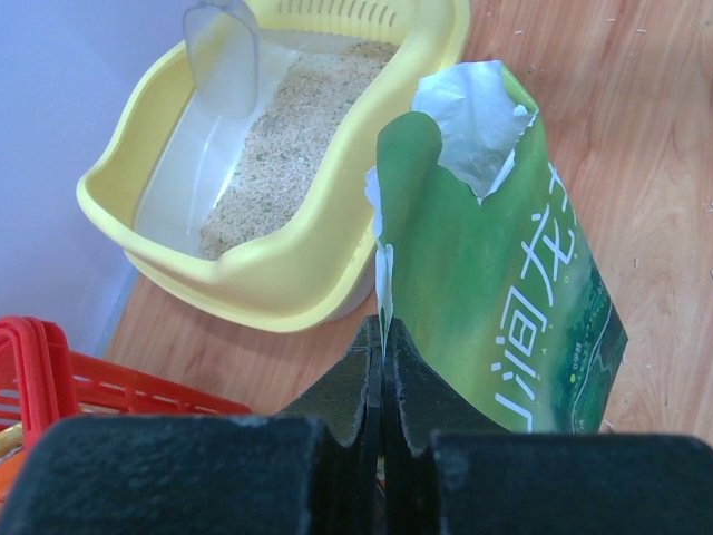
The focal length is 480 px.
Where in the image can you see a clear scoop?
[224, 56]

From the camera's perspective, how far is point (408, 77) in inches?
14.46

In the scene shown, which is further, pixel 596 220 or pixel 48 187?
pixel 48 187

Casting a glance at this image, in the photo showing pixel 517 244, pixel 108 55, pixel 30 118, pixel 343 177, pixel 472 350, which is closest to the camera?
pixel 472 350

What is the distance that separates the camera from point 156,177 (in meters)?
0.506

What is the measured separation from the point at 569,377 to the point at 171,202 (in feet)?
1.431

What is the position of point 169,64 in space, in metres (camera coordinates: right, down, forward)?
(-0.175, -0.192, 0.465)

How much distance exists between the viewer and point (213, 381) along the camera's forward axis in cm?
50.5

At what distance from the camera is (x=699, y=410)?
324 millimetres

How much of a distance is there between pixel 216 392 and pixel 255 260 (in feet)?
0.753

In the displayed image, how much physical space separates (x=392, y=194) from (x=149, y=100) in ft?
1.301

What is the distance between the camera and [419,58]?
14.84 inches

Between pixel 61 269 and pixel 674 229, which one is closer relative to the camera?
pixel 674 229

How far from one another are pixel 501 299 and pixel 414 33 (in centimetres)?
27.7

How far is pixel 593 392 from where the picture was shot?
0.906 ft

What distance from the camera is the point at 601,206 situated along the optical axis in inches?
15.49

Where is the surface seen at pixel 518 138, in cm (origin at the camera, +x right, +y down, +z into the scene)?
(7.0, -5.5, 20.3)

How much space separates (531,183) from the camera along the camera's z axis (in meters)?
0.211
